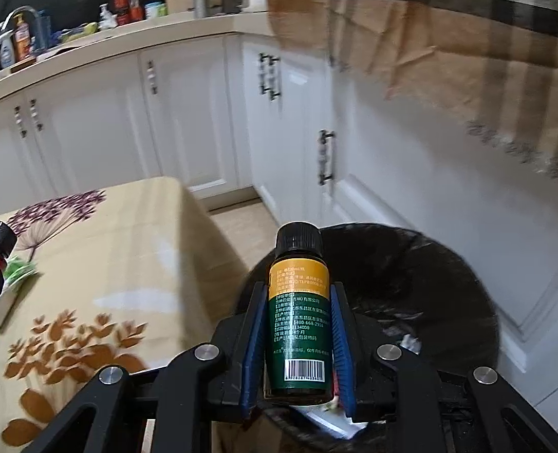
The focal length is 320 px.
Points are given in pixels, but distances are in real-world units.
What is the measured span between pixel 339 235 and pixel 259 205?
97.5 centimetres

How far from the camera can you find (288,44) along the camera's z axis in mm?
441

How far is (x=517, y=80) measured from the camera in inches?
6.89

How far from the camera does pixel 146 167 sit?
1101 mm

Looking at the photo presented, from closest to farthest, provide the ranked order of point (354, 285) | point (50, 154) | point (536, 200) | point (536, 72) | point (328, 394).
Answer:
point (328, 394), point (536, 72), point (536, 200), point (354, 285), point (50, 154)

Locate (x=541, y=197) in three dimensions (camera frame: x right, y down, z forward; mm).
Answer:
(251, -25, 227)

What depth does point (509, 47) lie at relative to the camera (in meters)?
0.167

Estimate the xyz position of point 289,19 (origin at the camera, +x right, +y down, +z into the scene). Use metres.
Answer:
(0.011, -0.327, 0.424)

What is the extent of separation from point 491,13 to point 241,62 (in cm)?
96.8

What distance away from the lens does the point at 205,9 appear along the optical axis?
118.6cm

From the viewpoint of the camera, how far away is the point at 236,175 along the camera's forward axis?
128.2cm

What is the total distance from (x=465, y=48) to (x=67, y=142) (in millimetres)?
1153

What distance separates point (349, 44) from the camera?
13.86 inches

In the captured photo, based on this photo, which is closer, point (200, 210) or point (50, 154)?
point (200, 210)

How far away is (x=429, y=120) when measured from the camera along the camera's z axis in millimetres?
346

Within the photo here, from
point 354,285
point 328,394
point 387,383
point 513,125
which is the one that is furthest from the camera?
point 354,285

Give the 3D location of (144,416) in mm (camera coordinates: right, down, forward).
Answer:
(-37, 51, 68)

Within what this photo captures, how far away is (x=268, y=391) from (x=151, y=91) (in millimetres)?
1073

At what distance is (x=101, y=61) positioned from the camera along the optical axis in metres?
0.804

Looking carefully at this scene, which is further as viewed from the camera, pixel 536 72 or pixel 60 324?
pixel 60 324

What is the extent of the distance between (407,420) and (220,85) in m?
1.128

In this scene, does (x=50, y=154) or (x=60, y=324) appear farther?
(x=50, y=154)

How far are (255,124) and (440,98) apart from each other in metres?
0.858
